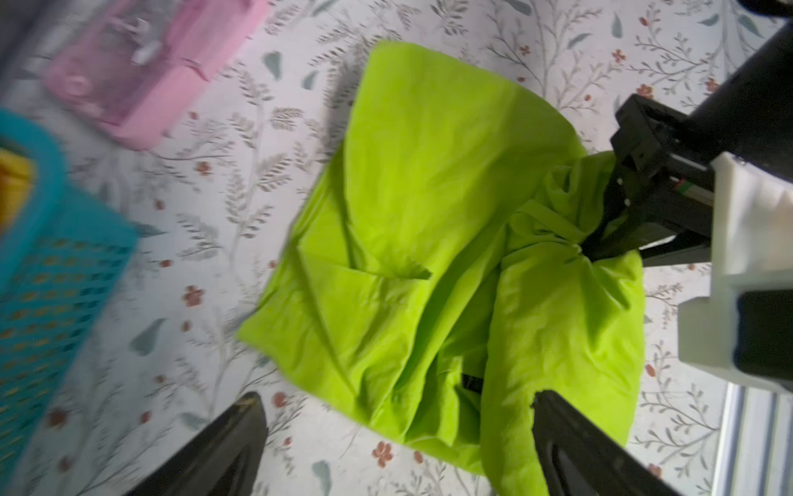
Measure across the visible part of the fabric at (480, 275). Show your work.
True size ≈ 26.0 cm
Edge pixels: (311, 194), (642, 353)
Size in pixels = √((642 − 311)² + (353 − 194)²) = 367 px
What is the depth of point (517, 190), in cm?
24.7
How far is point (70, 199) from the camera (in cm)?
16.5
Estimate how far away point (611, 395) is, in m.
0.16
